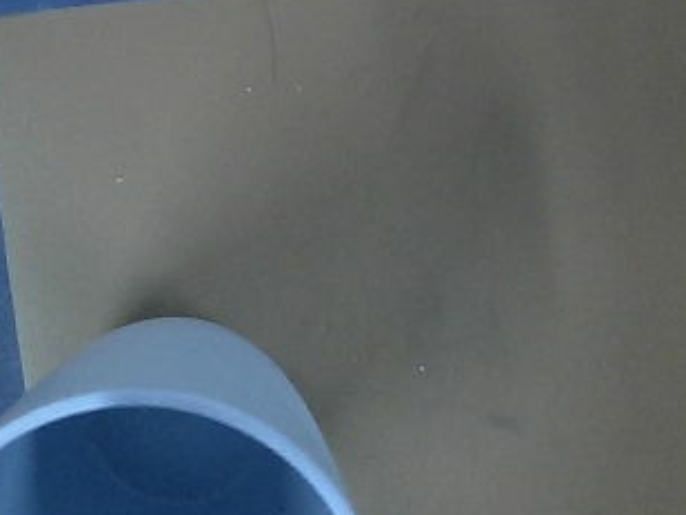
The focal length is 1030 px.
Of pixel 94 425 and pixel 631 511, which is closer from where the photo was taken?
pixel 94 425

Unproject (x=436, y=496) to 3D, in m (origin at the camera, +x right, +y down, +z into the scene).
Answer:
(0.025, 0.063, 0.279)

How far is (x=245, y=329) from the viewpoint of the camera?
267 millimetres

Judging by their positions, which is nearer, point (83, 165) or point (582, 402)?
point (83, 165)

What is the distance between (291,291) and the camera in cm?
26.6

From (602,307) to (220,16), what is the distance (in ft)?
0.403

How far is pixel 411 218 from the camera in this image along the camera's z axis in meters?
0.265

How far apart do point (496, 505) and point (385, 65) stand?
12.0cm

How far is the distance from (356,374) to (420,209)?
0.151 feet

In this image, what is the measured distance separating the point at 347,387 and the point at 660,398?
8.2 centimetres

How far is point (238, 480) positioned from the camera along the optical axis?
0.269 meters

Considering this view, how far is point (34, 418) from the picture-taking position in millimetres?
160

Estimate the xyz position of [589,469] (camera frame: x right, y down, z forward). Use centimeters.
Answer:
(6.5, 5.6, 28.2)

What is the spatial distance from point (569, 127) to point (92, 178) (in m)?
0.121

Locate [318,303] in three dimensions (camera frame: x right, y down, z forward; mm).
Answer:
(-6, 12, 267)

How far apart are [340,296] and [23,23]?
10.5cm

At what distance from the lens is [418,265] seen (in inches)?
10.54

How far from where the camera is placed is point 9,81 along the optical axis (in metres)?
0.250

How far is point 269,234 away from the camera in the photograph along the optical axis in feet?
0.861

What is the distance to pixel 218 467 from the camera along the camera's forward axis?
269mm
